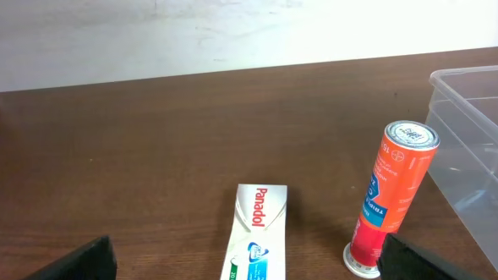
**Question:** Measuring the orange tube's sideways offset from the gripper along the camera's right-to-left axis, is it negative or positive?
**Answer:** Negative

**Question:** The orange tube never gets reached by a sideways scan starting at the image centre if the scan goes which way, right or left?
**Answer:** Left

